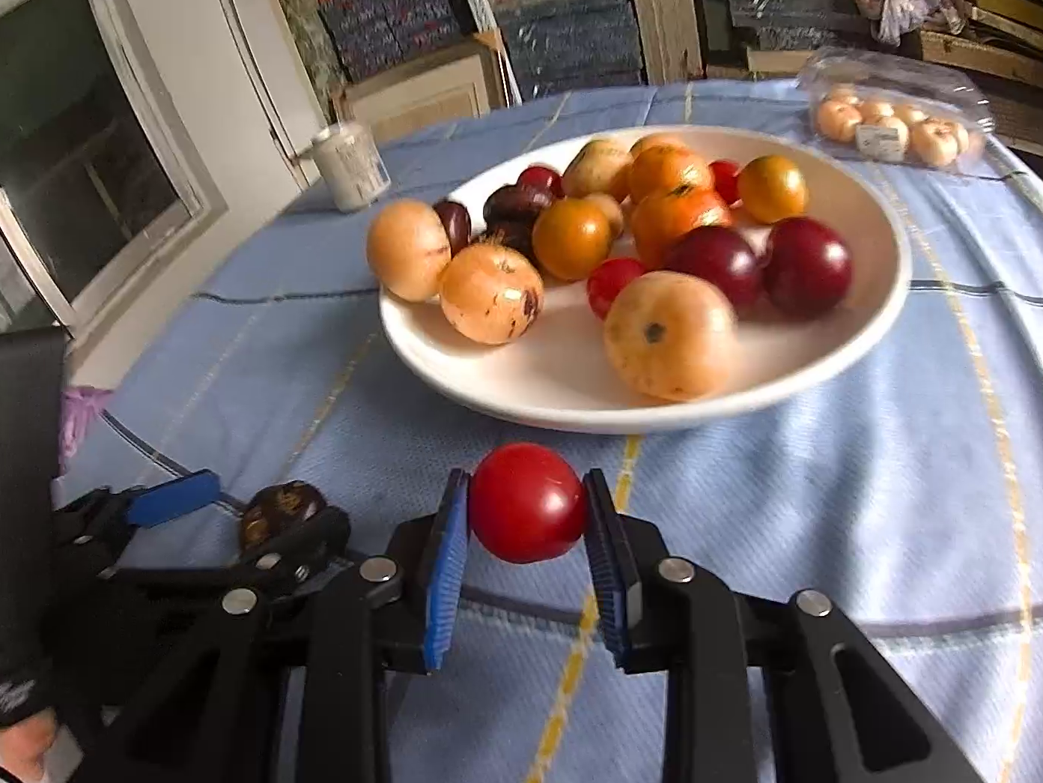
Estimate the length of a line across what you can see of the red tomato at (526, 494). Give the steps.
Physical span ≈ 3.1 cm
Opposite edges: (526, 443), (526, 562)
Span in pixels = 562 - 443 = 119 px
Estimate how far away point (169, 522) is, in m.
0.20
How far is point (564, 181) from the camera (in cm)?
25.8
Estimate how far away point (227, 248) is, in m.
1.15
